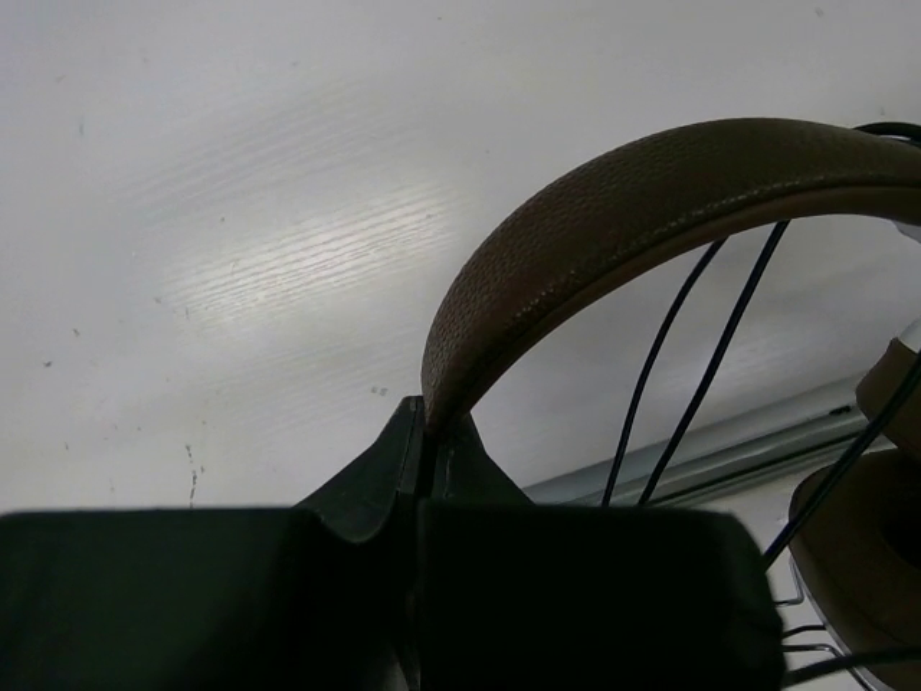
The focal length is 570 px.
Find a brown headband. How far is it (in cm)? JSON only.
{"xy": [682, 187], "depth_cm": 9.7}
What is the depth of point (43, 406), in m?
0.323
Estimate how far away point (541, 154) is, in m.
0.301
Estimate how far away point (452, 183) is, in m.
0.303
